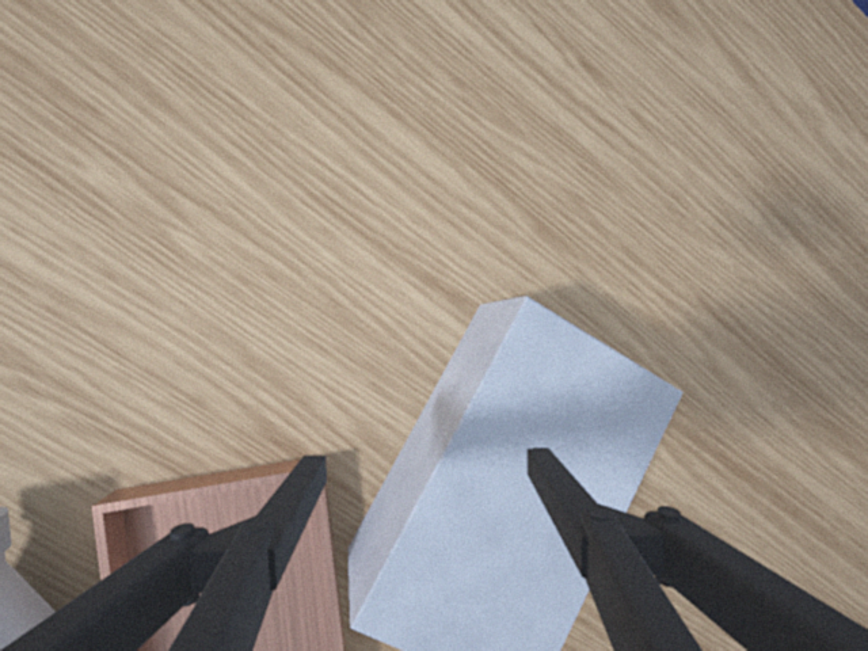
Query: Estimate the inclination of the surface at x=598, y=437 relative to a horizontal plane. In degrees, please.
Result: 0
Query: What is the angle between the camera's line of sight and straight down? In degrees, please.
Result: 12
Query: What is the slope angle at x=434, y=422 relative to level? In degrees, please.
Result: 90
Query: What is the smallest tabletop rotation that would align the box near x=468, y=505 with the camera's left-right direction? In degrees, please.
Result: 61
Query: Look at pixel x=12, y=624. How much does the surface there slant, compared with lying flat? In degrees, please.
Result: 74
